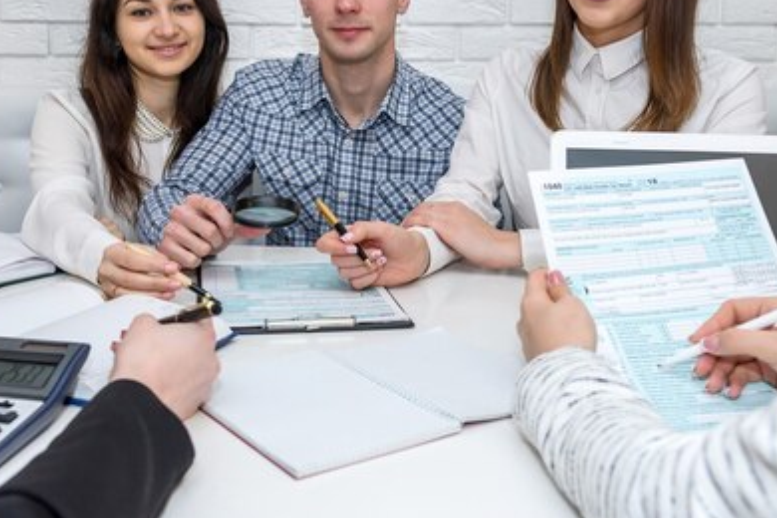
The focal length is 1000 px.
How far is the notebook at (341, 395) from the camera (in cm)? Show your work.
Endpoints: (204, 411), (515, 389)
True size: about 32.5 cm
Size in the image = sqrt((515 - 204)^2 + (411 - 389)^2) = 312 px
Depth = focal length * true size / size in the image = 1000 * 32.5 / 312 = 104.2 cm
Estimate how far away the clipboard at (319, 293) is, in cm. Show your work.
Endpoints: (215, 297), (395, 299)
True size: about 25.7 cm
Size in the image = sqrt((395 - 215)^2 + (299 - 297)^2) = 180 px
Depth = focal length * true size / size in the image = 1000 * 25.7 / 180 = 142.8 cm
